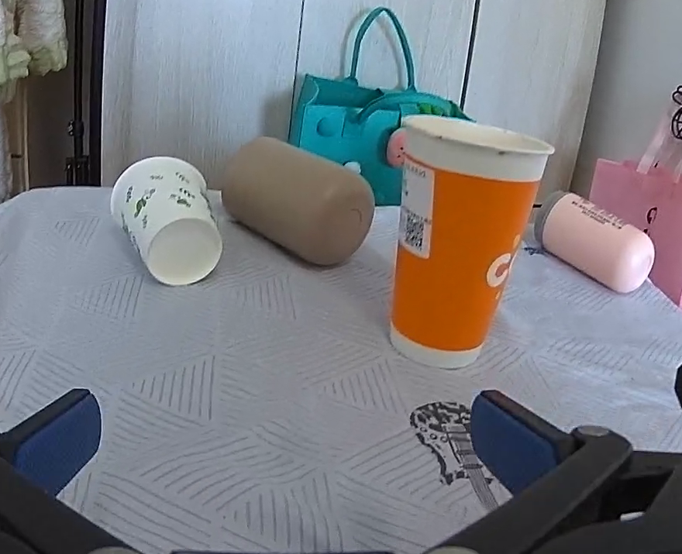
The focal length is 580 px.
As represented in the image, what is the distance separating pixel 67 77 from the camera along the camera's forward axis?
1082 millimetres

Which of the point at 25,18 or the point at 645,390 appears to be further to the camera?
the point at 25,18

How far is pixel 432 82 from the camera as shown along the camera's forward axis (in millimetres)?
1084

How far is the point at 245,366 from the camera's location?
307 millimetres

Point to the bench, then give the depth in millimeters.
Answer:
[241,354], 318 millimeters

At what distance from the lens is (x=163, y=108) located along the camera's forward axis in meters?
0.958

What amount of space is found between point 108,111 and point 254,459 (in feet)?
2.822

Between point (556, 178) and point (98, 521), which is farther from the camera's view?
point (556, 178)

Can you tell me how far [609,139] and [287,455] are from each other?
47.29 inches

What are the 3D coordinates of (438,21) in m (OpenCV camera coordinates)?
(0.197, -0.489, 1.030)

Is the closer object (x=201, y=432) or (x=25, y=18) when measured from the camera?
(x=201, y=432)

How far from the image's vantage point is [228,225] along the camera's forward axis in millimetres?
460

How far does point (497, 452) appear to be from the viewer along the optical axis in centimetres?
12.8

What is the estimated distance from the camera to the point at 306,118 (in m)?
0.848

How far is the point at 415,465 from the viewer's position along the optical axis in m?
0.260

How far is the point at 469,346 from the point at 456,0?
906 mm

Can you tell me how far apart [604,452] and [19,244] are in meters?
0.400

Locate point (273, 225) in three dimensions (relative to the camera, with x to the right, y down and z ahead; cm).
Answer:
(-4.9, -3.8, 42.5)
